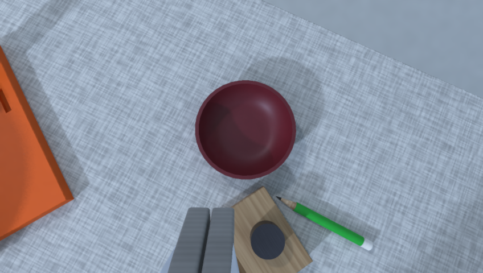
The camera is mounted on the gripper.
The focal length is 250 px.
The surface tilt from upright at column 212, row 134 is 48 degrees.
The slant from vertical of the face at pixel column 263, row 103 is 45 degrees.
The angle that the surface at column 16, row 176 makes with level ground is 0 degrees.
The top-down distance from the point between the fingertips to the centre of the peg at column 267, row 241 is 0.045 meters.
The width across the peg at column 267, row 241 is 0.025 meters.
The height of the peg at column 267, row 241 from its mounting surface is 0.014 meters.
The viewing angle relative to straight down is 9 degrees.
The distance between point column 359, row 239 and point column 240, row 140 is 0.129 meters.
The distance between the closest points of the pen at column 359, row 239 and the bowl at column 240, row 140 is 0.026 meters.
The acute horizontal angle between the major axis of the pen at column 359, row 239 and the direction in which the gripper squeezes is 27 degrees.
